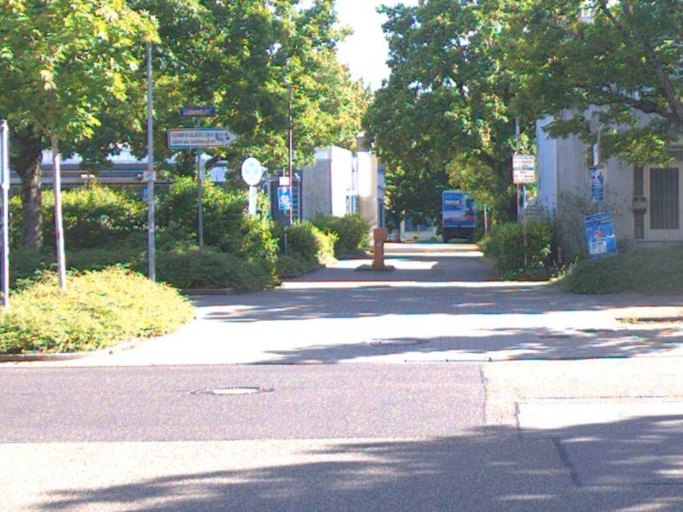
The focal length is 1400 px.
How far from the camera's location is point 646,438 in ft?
31.0

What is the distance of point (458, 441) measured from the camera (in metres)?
9.73

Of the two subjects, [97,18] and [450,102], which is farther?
[450,102]

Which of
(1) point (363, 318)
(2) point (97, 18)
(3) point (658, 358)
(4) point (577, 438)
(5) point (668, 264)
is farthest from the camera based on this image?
(5) point (668, 264)

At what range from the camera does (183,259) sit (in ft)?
89.3

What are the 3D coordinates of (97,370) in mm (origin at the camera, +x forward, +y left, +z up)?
(16120, 2687, -1215)

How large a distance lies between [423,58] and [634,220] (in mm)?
22490

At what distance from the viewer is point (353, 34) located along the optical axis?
153 feet

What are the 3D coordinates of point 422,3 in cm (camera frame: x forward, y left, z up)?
(6174, -359, 1064)

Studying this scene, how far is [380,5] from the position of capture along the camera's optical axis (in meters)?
61.4

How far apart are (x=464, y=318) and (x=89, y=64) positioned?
6462mm

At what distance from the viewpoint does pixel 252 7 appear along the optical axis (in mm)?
27406

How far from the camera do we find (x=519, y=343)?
17885 millimetres

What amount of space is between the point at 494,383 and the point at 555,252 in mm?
23754

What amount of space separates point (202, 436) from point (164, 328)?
388 inches

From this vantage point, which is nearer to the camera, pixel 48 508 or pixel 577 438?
pixel 48 508

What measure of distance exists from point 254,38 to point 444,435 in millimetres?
17599

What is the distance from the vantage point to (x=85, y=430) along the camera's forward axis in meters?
10.7

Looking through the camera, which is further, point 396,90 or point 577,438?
point 396,90

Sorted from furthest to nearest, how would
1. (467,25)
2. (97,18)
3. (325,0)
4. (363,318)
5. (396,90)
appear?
(396,90), (467,25), (325,0), (363,318), (97,18)

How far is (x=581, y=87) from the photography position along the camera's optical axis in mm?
31551

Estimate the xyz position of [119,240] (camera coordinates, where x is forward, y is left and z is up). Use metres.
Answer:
(30.29, 4.61, 0.33)

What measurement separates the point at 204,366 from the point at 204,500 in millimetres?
8865
